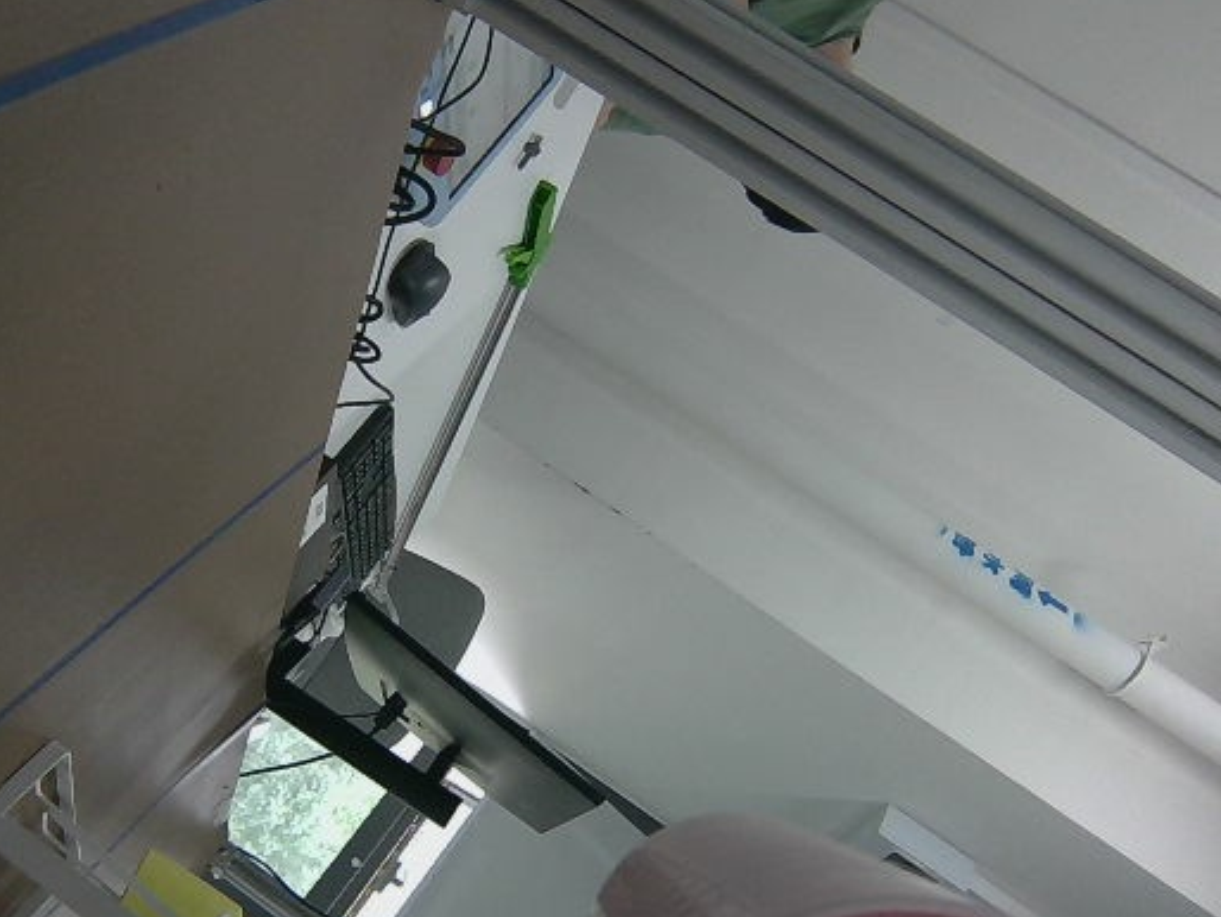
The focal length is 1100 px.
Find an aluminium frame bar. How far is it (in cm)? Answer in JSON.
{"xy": [910, 198], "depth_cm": 49.7}
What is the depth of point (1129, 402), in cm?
50.1
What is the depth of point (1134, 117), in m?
2.12
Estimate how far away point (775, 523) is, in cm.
258.3
